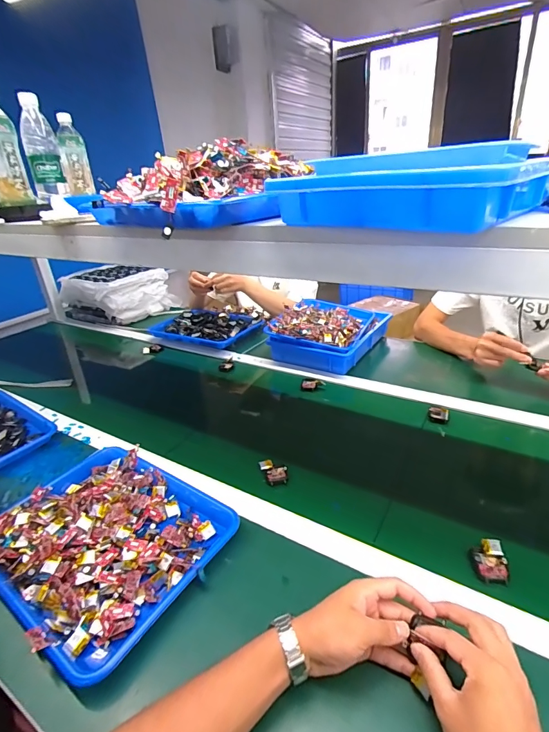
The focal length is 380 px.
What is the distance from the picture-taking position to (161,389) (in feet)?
6.668

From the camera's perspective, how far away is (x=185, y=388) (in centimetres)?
217.2

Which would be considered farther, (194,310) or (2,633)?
(194,310)

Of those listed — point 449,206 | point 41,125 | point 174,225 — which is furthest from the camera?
point 41,125

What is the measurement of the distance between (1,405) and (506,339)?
3.752 ft

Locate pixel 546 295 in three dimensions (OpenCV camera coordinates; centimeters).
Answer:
(22.4, -5.9, 30.7)

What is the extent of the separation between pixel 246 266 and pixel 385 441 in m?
0.980

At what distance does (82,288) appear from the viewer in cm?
135.8

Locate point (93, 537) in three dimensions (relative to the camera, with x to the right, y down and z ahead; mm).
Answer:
(-249, 234, 529)

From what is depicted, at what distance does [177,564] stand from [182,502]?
11.3 centimetres

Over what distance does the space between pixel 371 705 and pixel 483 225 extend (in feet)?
1.442

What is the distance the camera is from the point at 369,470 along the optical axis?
127.9 centimetres

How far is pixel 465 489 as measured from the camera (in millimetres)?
1032

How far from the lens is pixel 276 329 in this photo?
98.3cm

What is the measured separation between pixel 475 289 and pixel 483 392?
0.654m

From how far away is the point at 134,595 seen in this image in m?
0.467

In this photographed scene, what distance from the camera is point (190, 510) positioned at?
0.578 meters

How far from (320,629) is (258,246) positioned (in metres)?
0.386

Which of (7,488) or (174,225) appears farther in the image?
(7,488)

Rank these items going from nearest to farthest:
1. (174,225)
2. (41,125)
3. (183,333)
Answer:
(174,225)
(41,125)
(183,333)

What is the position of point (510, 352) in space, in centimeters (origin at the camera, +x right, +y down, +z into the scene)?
(49.8, -3.0, 79.1)

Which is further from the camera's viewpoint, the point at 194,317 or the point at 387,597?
the point at 194,317

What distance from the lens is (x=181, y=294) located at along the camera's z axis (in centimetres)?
152.2
